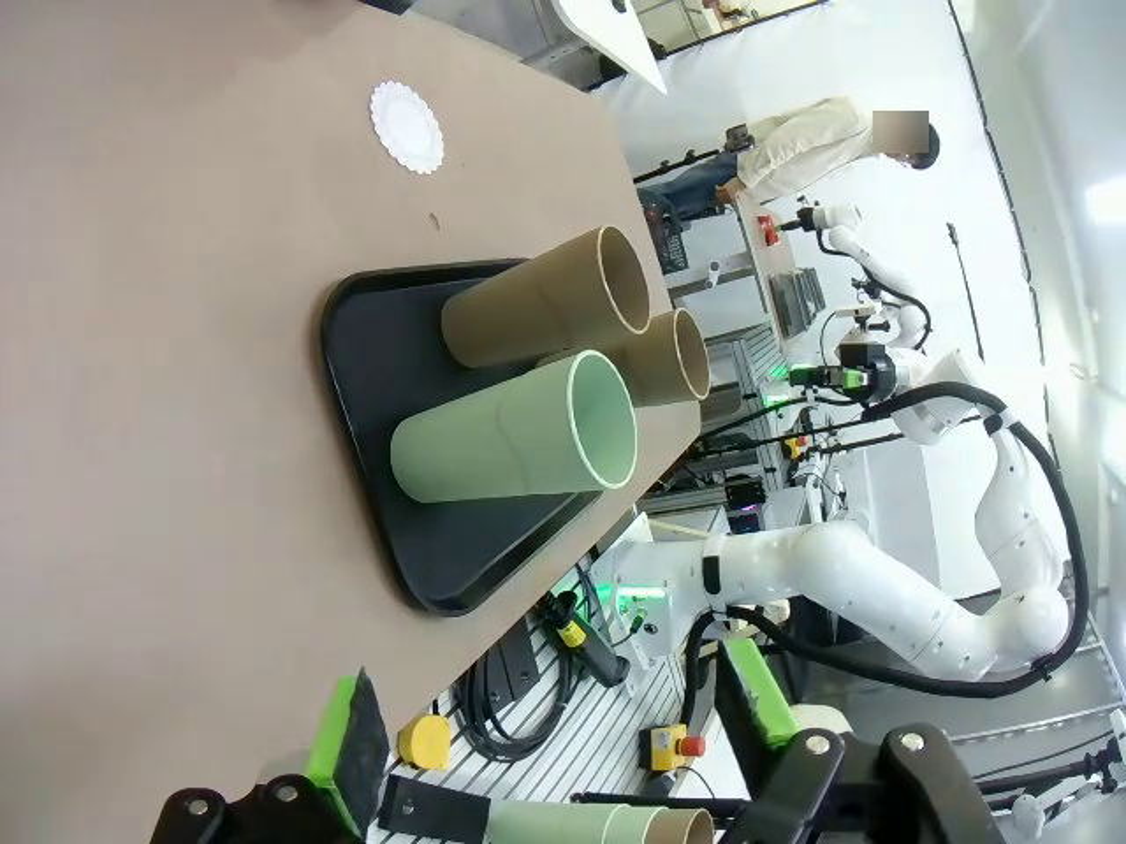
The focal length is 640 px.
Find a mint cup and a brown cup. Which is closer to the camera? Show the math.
Mint cup: pixel (549, 431), depth ≈ 36.1 cm
Brown cup: pixel (576, 298), depth ≈ 44.5 cm
Comparison: 36.1 < 44.5
Closer: mint cup
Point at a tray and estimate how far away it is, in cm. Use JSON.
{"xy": [389, 364], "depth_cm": 46.0}
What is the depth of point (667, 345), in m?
0.539
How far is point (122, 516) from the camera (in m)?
0.270
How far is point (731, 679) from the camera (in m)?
0.117
